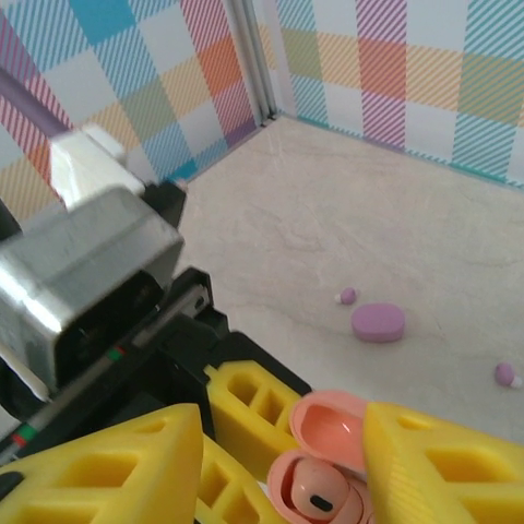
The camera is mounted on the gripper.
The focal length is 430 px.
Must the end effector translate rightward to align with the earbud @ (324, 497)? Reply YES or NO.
YES
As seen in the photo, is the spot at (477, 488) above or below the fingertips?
Below
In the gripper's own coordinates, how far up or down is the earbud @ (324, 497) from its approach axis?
37 mm down
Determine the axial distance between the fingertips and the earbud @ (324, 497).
Around 9 mm
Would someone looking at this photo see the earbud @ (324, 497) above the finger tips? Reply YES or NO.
NO
